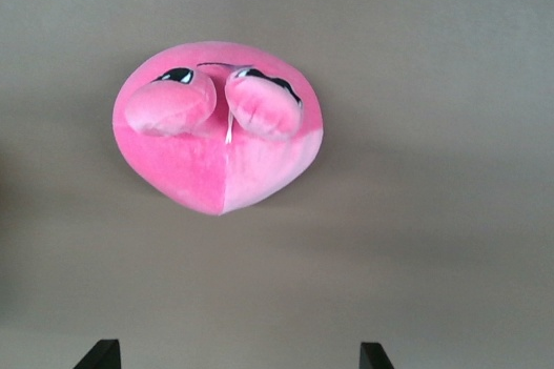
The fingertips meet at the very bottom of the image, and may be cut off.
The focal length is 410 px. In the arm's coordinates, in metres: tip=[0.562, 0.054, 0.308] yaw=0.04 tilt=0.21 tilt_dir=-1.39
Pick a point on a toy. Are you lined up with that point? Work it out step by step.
Toy: pixel (219, 121)
Going straight down, the gripper lands at: (249, 202)
Offset right in the image ≈ -0.019 m
Offset up in the image ≈ 0.074 m
Image right, in the arm's axes = (cos(yaw), sin(yaw)) = (cos(0.04), sin(0.04)) = (0.999, 0.040)
Image up, in the arm's axes = (-sin(yaw), cos(yaw)) = (-0.040, 0.999)
Move = offset right * image right + offset up * image up = -0.019 * (0.999, 0.040) + 0.074 * (-0.040, 0.999) = (-0.022, 0.073) m
Goal = tip + move = (0.562, 0.054) + (-0.022, 0.073) = (0.540, 0.127) m
Length of the move = sqrt((-0.022)^2 + 0.073^2) = 0.076 m
Lined up (within 0.02 m)? 0.076 >= 0.02, so no
